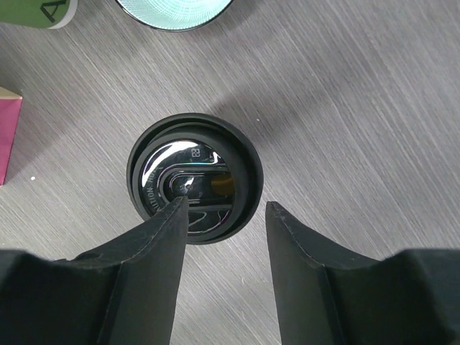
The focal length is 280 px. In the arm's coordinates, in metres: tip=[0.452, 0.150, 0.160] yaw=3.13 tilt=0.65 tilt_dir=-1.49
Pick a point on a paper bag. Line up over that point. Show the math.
Paper bag: pixel (10, 100)
Going straight down, the gripper lands at: (228, 195)
Offset right in the picture ≈ -0.234 m
Offset up in the picture ≈ 0.057 m
Picture right, in the arm's axes = (cos(yaw), sin(yaw)) = (cos(3.13), sin(3.13)) = (-1.000, 0.012)
Picture up, in the arm's axes = (-sin(yaw), cos(yaw)) = (-0.012, -1.000)
Move = offset right · picture right + offset up · picture up = -0.234 · (-1.000, 0.012) + 0.057 · (-0.012, -1.000) = (0.233, -0.060) m
New position = tip + move = (0.452, 0.150) + (0.233, -0.060) = (0.685, 0.090) m
Length of the move = √(0.233² + (-0.060)²) = 0.241 m
Already lined up (within 0.02 m)? 0.241 ≥ 0.02, so no
